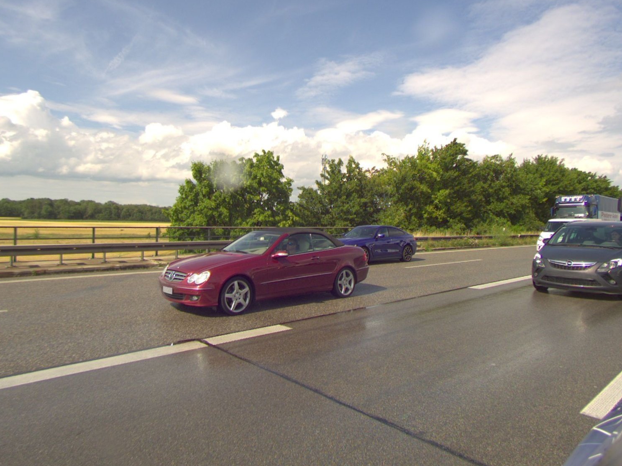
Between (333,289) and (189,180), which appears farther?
(189,180)

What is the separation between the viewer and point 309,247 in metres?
8.45

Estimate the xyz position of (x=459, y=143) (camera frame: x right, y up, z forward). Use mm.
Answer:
(12963, 7572, 37802)

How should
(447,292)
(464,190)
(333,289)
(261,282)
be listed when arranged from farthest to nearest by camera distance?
(464,190)
(447,292)
(333,289)
(261,282)

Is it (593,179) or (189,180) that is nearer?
(189,180)

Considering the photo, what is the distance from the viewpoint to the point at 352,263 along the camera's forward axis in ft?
28.5

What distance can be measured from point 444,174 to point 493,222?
7.82m

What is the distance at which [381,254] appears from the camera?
629 inches

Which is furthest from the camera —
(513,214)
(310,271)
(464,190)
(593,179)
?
(593,179)

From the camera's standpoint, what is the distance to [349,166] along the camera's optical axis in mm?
34544

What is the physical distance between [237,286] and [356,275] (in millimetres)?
3011

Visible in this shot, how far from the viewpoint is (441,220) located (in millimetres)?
36002

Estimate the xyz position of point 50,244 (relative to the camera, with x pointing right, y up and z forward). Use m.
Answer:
(-7.83, -0.34, 11.82)

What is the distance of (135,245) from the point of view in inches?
542

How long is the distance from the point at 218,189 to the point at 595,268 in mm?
19248

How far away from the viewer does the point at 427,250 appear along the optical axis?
23.7m

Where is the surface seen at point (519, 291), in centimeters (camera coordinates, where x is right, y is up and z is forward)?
(458, -124, 969)

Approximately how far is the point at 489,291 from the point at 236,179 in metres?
17.4

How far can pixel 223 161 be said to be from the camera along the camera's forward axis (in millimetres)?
25447

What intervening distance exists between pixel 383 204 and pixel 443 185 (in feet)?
23.0

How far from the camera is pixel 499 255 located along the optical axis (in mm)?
20363

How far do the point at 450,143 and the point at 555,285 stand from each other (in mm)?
30946

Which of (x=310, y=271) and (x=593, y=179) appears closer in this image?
(x=310, y=271)
